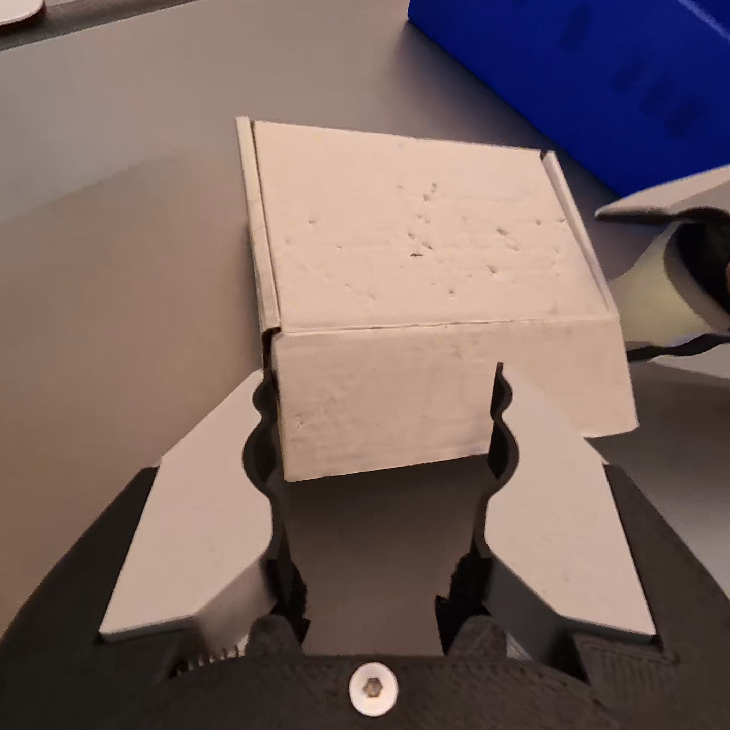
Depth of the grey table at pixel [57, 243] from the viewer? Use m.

About 0.201 meters

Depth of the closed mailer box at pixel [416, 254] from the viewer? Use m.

About 0.173 meters

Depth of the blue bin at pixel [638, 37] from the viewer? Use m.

About 0.262 meters

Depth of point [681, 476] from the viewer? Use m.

About 0.216 meters

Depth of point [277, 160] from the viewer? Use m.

About 0.180 meters

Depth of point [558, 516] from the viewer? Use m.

About 0.073 meters

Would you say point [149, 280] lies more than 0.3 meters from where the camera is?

No

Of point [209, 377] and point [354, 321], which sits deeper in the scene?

Point [209, 377]

